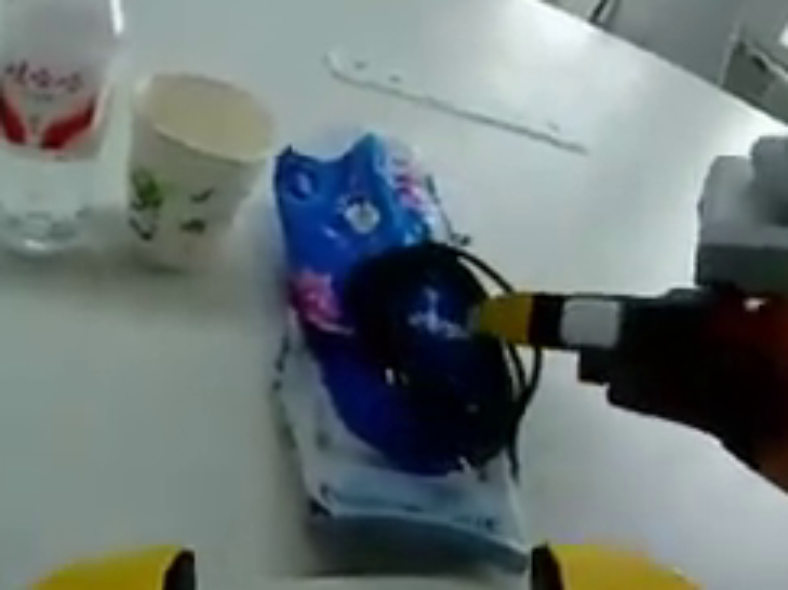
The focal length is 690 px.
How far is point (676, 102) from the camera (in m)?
1.089
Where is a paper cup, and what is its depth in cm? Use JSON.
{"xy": [202, 186], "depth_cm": 29.9}
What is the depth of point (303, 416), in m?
0.290
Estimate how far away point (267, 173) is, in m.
0.436
